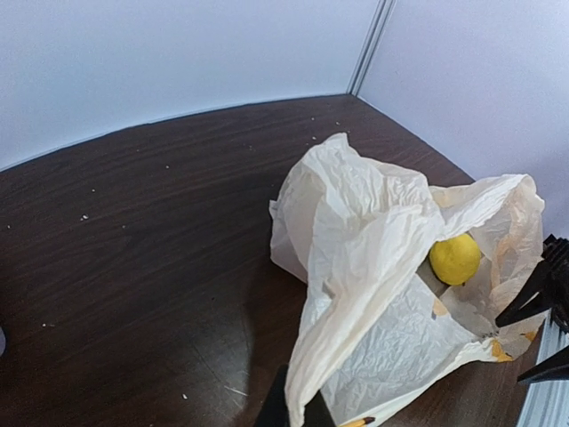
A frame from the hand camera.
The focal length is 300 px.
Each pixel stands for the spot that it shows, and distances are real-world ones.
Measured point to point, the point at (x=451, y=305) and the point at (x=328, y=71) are 25.6 inches apart.
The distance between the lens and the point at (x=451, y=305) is 13.0 inches.
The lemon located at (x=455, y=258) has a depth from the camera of 13.3 inches.
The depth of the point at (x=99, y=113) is 16.0 inches.
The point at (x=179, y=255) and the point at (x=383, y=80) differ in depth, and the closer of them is the point at (x=179, y=255).
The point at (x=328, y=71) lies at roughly 28.6 inches from the camera.
